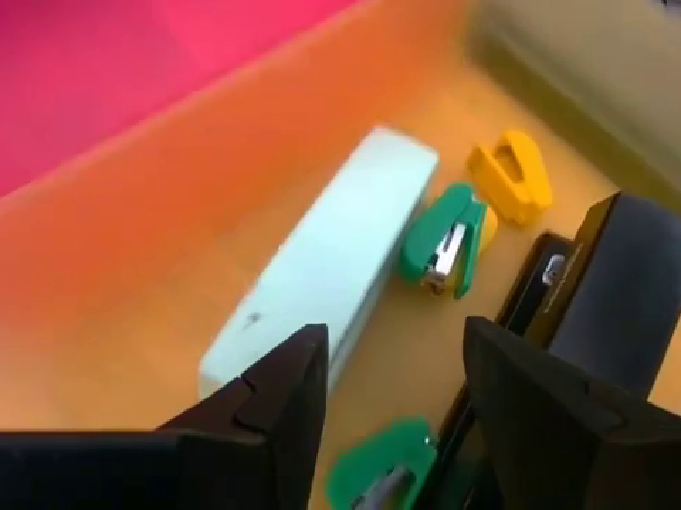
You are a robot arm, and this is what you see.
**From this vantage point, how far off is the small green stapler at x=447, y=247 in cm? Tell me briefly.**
Somewhere near 16.4 centimetres.

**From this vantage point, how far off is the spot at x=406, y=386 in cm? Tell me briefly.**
Somewhere near 17.4 centimetres.

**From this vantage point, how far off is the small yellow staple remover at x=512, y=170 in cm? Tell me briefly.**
Somewhere near 20.2 centimetres.

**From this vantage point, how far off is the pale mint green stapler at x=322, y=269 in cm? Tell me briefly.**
Somewhere near 12.9 centimetres.

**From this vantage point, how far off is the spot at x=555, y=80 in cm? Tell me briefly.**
Somewhere near 20.5 centimetres.

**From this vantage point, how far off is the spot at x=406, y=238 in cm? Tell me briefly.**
Somewhere near 16.2 centimetres.

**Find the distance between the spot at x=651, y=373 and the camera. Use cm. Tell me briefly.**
Approximately 12.5 centimetres.

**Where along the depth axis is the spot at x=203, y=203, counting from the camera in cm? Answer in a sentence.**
It's about 17.4 centimetres away.

